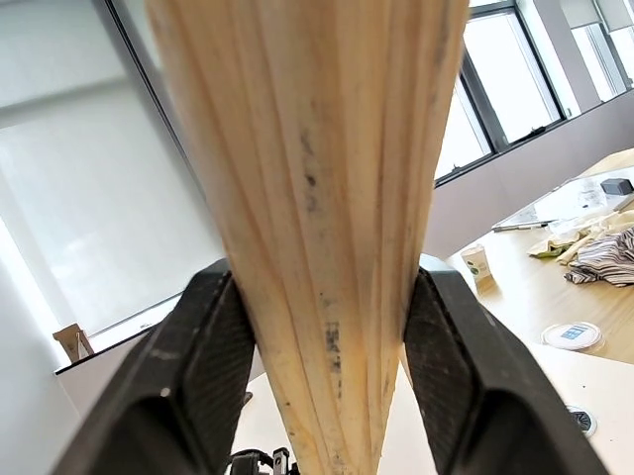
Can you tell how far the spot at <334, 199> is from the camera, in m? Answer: 0.058 meters.
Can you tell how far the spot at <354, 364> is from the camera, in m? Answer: 0.078 meters.
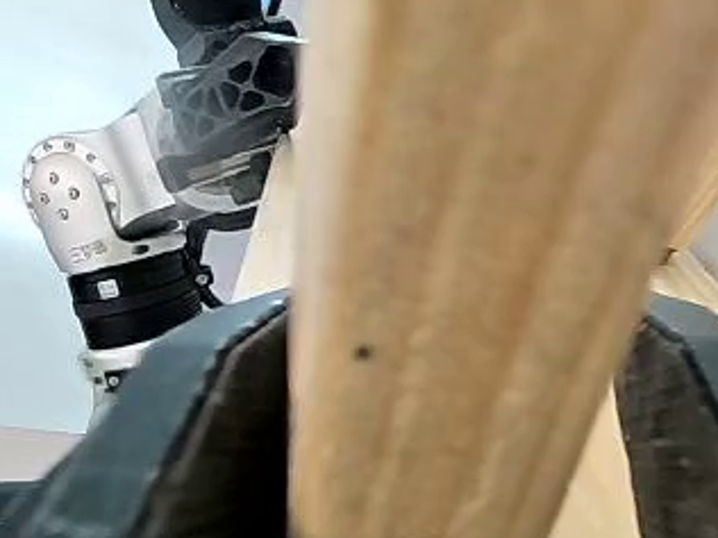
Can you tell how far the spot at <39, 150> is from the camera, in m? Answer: 0.350 meters.
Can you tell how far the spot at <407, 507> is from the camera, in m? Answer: 0.065 meters.
